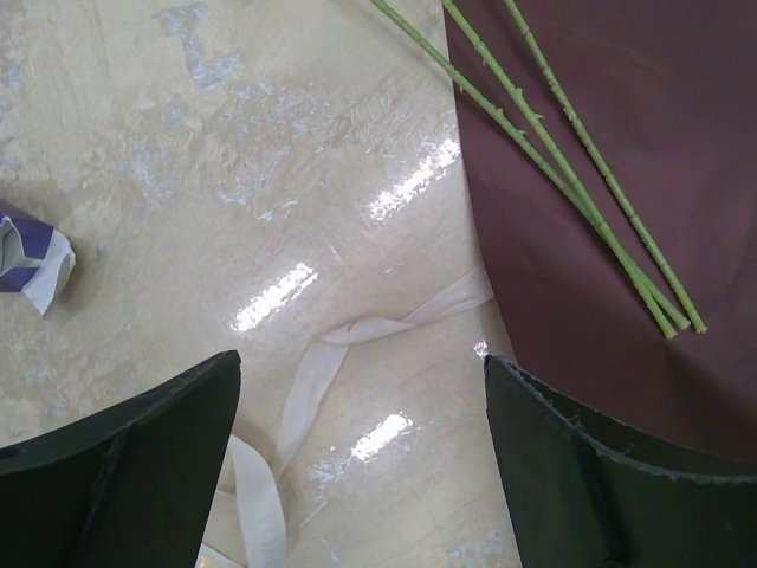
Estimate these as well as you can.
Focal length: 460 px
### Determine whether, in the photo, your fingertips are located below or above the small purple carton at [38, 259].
Below.

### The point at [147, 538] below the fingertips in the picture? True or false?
True.

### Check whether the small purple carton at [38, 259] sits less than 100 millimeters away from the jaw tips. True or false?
False.

